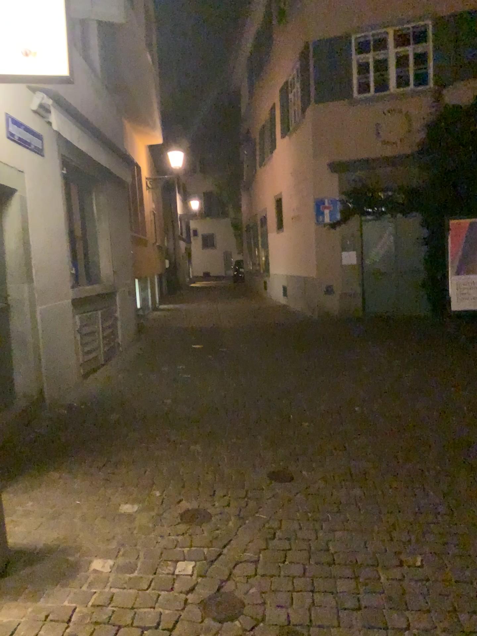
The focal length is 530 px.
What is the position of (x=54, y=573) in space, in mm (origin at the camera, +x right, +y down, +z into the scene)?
(-865, 1244, 2498)

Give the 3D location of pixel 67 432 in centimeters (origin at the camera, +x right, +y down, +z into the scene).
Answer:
(-143, 102, 442)

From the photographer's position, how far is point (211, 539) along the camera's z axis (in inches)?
111

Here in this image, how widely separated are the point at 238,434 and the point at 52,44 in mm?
3220

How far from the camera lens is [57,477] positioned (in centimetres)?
355

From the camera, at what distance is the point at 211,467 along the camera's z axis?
3.77m

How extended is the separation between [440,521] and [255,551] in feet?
3.58

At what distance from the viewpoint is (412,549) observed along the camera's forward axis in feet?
8.89

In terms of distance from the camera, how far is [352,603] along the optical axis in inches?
90.4

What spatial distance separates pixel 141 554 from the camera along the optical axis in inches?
105

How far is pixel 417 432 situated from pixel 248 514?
201 cm

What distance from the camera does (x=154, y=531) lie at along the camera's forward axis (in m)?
2.88

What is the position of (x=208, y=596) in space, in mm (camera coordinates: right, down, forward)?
(-128, 1271, 2352)

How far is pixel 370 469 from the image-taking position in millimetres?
3723

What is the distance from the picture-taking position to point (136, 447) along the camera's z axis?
162 inches
